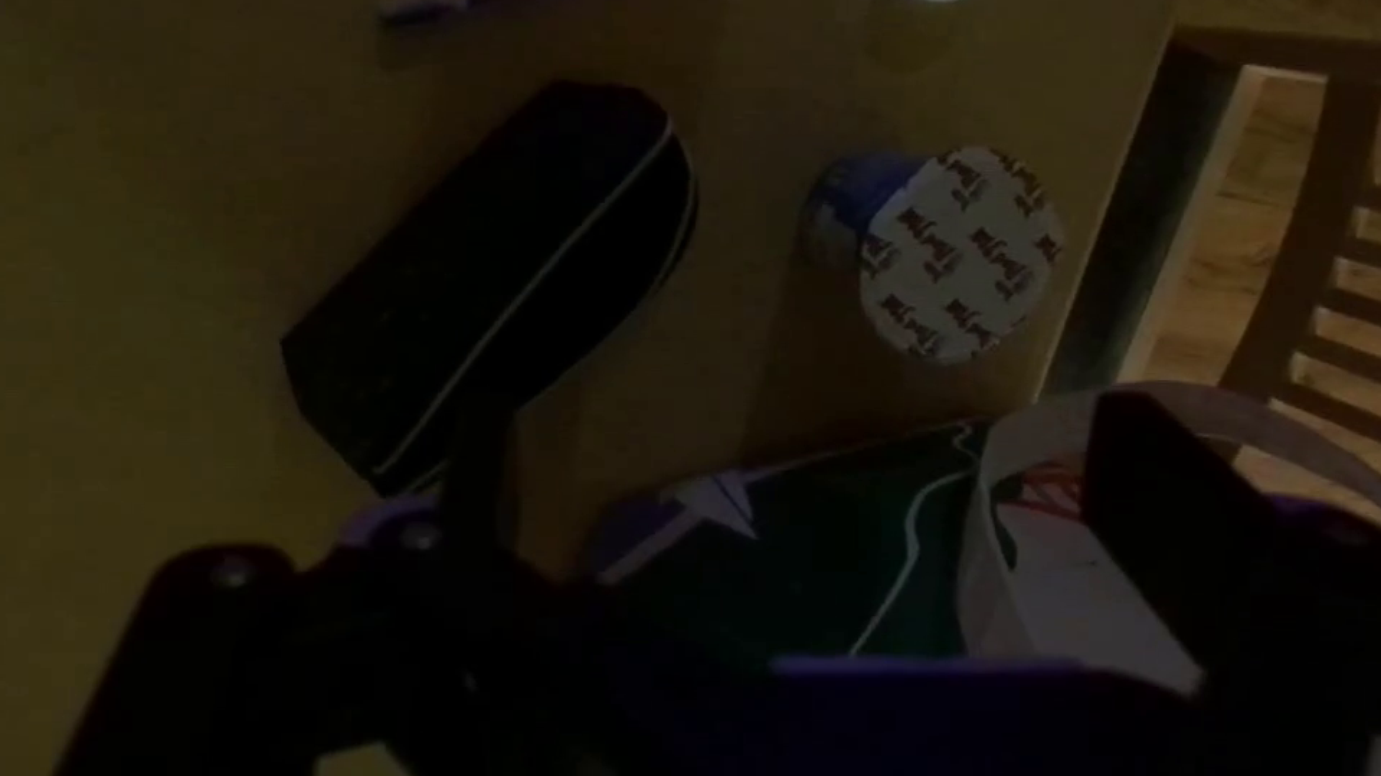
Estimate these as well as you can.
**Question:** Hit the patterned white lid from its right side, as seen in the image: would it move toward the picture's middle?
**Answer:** yes

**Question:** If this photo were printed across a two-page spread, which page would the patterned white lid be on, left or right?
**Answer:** right

